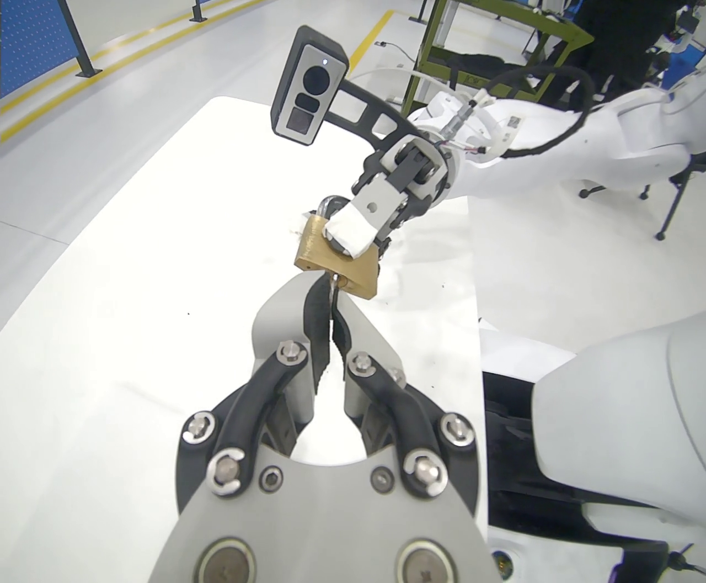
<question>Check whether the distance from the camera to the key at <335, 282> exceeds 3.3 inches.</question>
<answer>yes</answer>
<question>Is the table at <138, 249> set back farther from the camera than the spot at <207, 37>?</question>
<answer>no</answer>
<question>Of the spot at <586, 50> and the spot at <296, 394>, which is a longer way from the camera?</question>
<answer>the spot at <586, 50></answer>
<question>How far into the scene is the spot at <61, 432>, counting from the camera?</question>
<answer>9.5 inches</answer>
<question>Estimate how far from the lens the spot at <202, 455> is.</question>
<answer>2.5 inches</answer>
